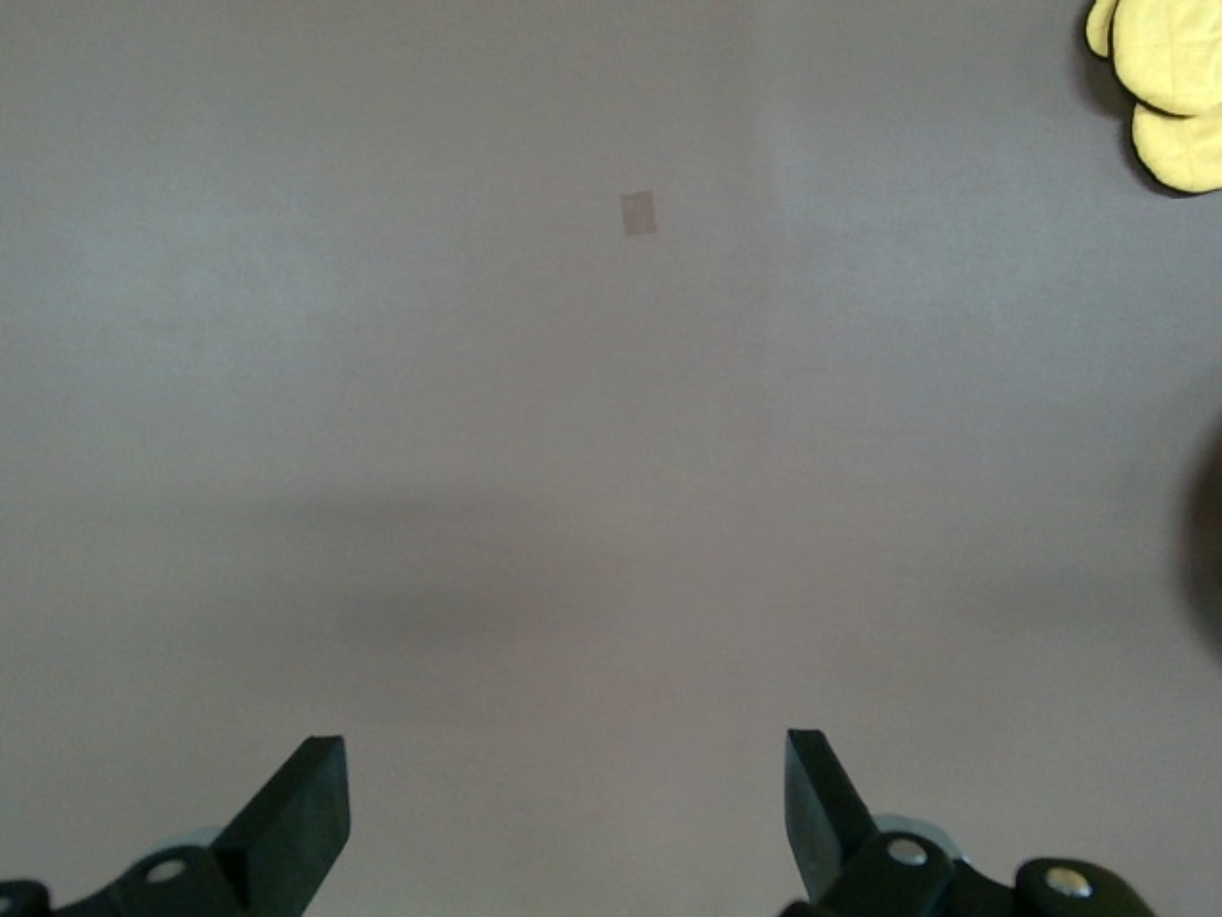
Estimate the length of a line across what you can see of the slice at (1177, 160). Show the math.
Actual span ≈ 4.6 cm
Opposite edges: (1177, 117), (1177, 188)
Span in the image = 188 - 117 = 71 px
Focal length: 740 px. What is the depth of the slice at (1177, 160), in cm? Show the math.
Distance = focal length · actual span / span in the image = 740 · 4.6 / 71 = 47.9 cm
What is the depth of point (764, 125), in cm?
53.4
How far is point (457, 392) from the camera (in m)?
0.577
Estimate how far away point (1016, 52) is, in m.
0.515
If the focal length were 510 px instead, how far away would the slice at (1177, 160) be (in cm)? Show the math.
Distance = focal length · actual span / span in the image = 510 · 4.6 / 71 = 33.0 cm
